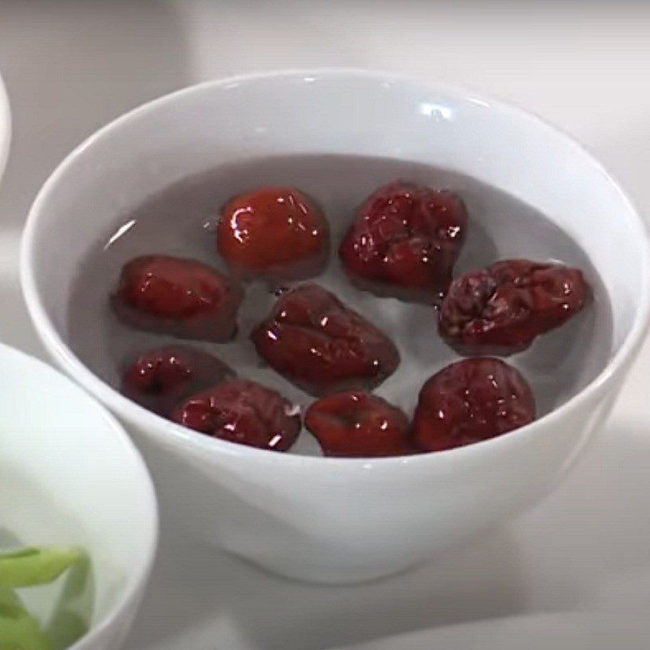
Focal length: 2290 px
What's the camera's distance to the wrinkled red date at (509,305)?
415 mm
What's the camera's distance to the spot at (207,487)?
382 mm
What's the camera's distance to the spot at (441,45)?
549 mm
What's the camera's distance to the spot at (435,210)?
434 mm
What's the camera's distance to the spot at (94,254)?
432 mm
